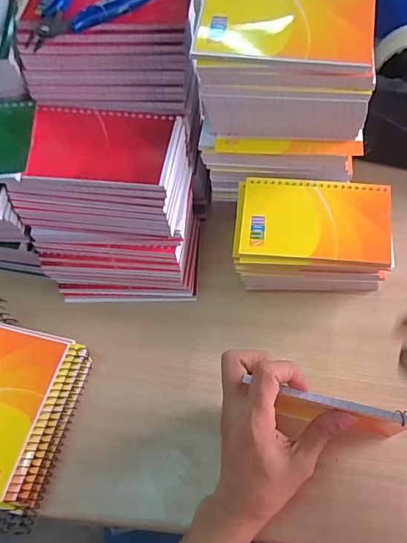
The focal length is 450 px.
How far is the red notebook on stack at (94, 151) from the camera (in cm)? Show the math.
Opposite edges: (33, 123), (181, 136)
Real span ≈ 11.9 cm
Apparent span = √((181 - 33)² + (136 - 123)²) = 149 px
Distance = focal length · real span / apparent span = 450 · 11.9 / 149 = 35.9 cm
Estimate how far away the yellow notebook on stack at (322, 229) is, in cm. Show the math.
Opposite edges: (235, 219), (391, 227)
Real span ≈ 13.6 cm
Apparent span = √((391 - 235)² + (227 - 219)²) = 156 px
Distance = focal length · real span / apparent span = 450 · 13.6 / 156 = 39.2 cm
